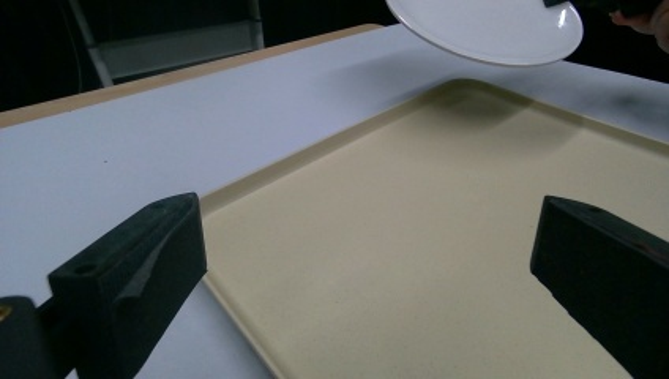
Input: What's farther from the viewpoint: the surface at (373, 220) or the raised plate seen at (488, 27)?
Output: The raised plate seen at (488, 27)
Input: depth of the surface at (560, 15)
Answer in cm.
Output: About 35.9 cm
Input: Check if the tray seen at (441, 237) is closer to camera than the surface at (52, 157). True or false?
Output: True
Input: Is the surface at (243, 43) or is the surface at (466, 138) the farther one from the camera?
Output: The surface at (243, 43)
Input: Q: distance between the tray seen at (441, 237) and the raised plate seen at (488, 27) in cm?
Output: About 24.9 cm
Input: i need the depth for the surface at (398, 75)
Answer in cm.
Output: About 46.3 cm
Input: What's the distance from my viewpoint to the surface at (510, 346) in cm?
Output: About 17.8 cm
